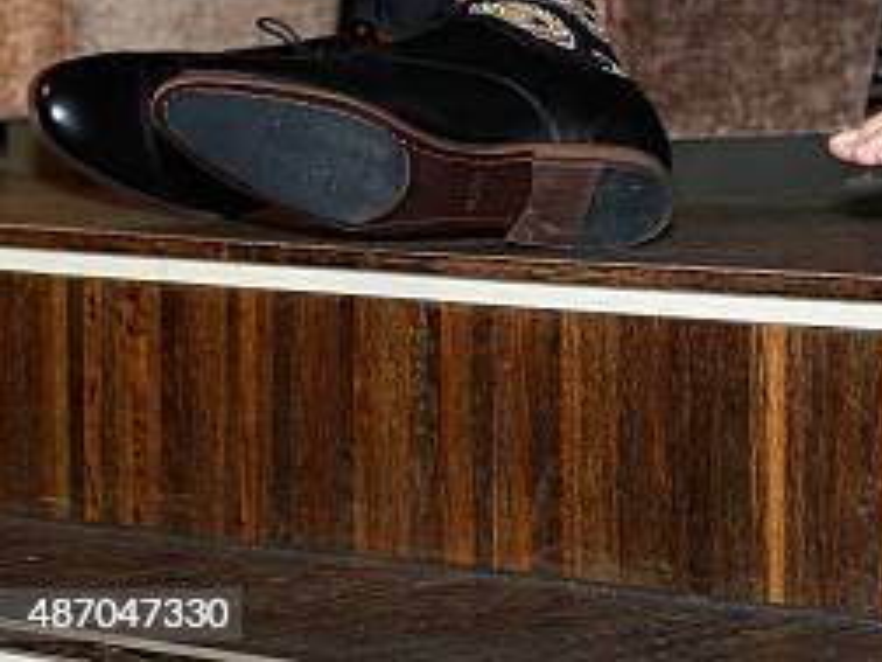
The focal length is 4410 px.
Distance of the spot at (x=295, y=408) from the lens? Answer in feet. Leave out the unit.
=> 8.0
Quick one: depth of the black leather dress shoe at (x=432, y=138)? Answer in feet. Leave out the unit.
=> 7.8
camera to the spot at (x=502, y=40) distance pls
Answer in feet. Leave out the unit.
=> 8.1
Tell me how far into the scene the spot at (x=190, y=366) sits, measured from the camera. Answer in feet. Leave out the unit.
=> 8.2
What distance separates the spot at (x=236, y=362) from the camera? Answer in feet. Leave out the unit.
=> 8.1
